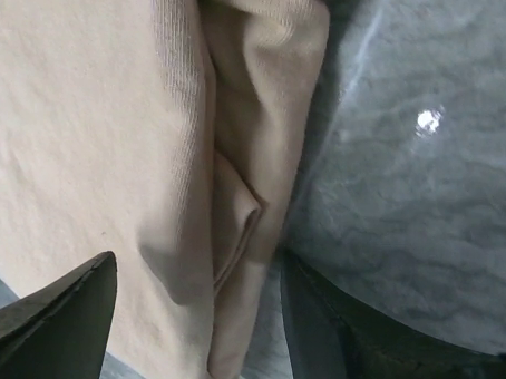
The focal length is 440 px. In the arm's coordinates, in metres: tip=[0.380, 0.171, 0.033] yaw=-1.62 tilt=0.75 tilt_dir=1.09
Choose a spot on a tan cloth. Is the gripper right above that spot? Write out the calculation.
Tan cloth: pixel (116, 114)
Spot straight below the gripper: (197, 261)
Error right in the picture ≈ -0.025 m
Error up in the picture ≈ 0.048 m
Picture right, in the arm's axes = (cos(yaw), sin(yaw)) = (cos(-1.62), sin(-1.62)) = (-0.049, -0.999)
Picture up, in the arm's axes = (-sin(yaw), cos(yaw)) = (0.999, -0.049)
Move = error right × picture right + error up × picture up = -0.025 × (-0.049, -0.999) + 0.048 × (0.999, -0.049) = (0.049, 0.023) m
Goal = tip + move = (0.380, 0.171) + (0.049, 0.023) = (0.429, 0.194) m
Distance to move = √(0.049² + 0.023²) = 0.054 m
Lined up (within 0.02 m)? 0.054 ≥ 0.02, so no
